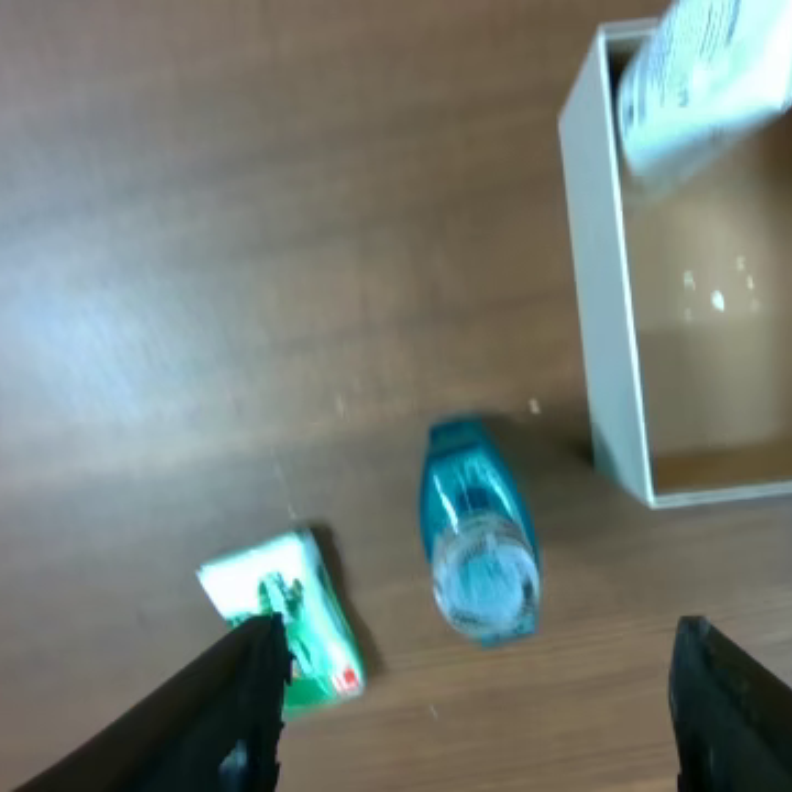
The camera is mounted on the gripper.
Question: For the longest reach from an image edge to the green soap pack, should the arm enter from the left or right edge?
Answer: right

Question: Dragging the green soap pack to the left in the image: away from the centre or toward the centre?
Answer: away from the centre

